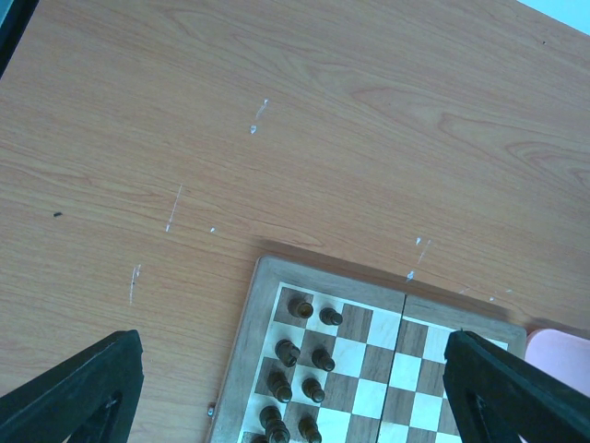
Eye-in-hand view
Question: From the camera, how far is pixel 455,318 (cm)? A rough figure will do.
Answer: 35 cm

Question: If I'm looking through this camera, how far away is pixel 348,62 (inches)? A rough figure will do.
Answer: 15 in

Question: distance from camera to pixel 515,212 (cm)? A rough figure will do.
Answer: 41 cm

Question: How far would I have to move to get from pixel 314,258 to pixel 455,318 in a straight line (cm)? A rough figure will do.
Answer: 15 cm

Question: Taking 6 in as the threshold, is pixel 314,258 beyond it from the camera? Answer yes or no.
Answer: yes

